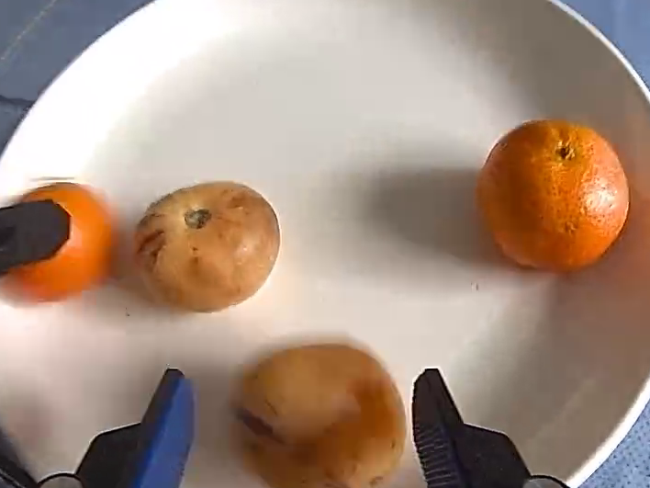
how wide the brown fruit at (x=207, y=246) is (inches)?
1.8in.
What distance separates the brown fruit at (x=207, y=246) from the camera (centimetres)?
16.6cm.
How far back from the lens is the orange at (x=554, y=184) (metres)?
0.146m.
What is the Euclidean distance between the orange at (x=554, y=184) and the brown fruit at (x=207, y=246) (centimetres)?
10.2cm.
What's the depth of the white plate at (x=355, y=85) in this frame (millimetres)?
232mm.
